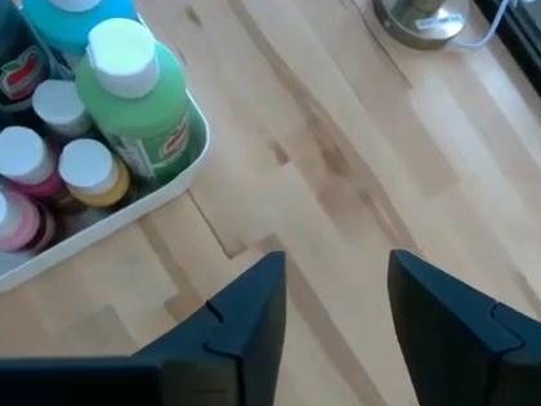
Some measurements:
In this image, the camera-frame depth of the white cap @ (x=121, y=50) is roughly 6.8 inches.
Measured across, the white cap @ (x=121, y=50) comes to 1.0 inches.
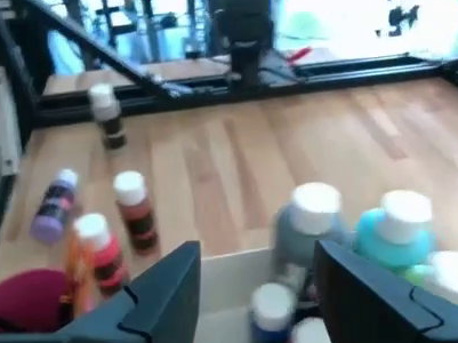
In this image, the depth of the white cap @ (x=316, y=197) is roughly 9.2 inches.
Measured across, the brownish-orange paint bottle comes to 1.2 inches.
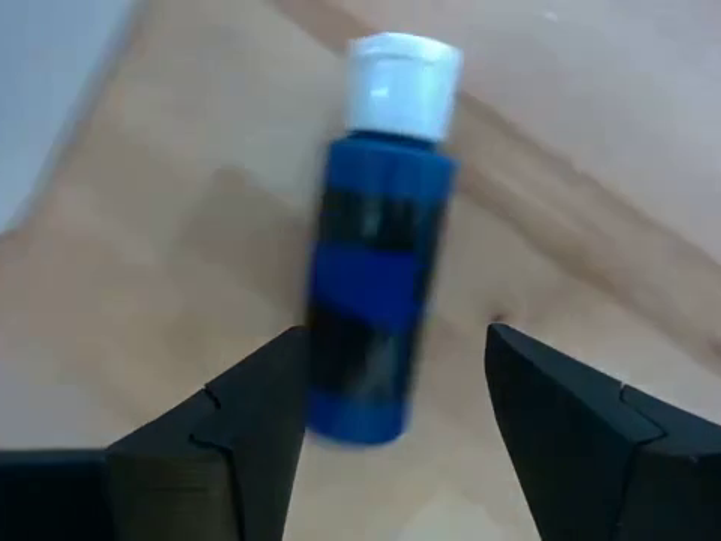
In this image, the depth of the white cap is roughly 4.3 inches.
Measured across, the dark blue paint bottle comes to 1.1 inches.
